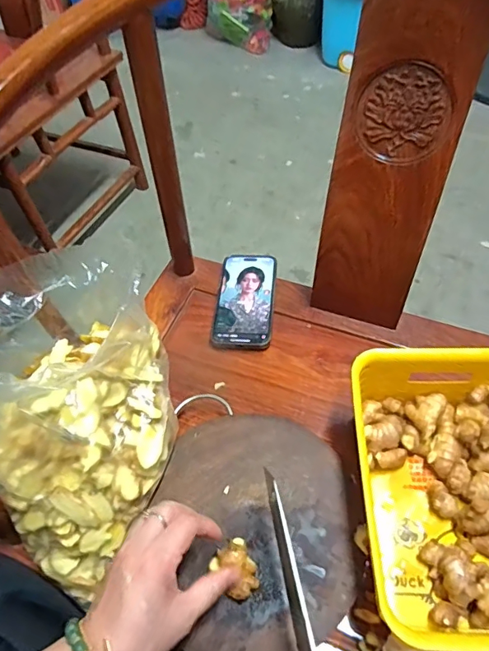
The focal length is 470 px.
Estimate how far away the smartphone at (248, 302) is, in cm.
66.1
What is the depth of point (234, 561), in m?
0.406
